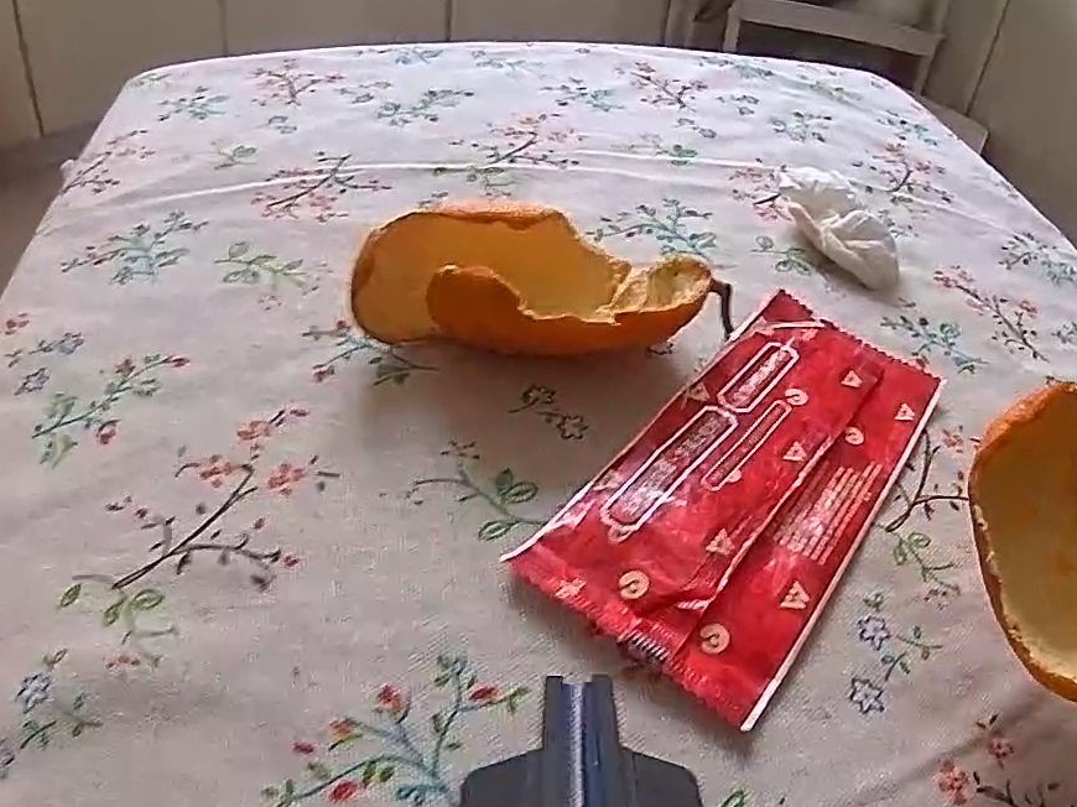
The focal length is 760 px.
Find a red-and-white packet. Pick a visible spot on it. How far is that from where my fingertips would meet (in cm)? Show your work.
Where the fingertips would meet: pixel (560, 705), depth ≈ 13.1 cm
Red-and-white packet: pixel (645, 547), depth ≈ 18.4 cm
Forward = object depth - fingertip depth = 18.4 - 13.1 = 5.3 cm
Right of the fingertips ≈ 2.0 cm
Down from the fingertips ≈ -2.5 cm
Distance = √(forward² + right² + down²) = √(5.3² + 2.0² + (-2.5)²) = 6.2 cm
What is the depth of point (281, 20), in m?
0.984
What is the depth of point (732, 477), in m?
0.202
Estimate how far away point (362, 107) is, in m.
0.323
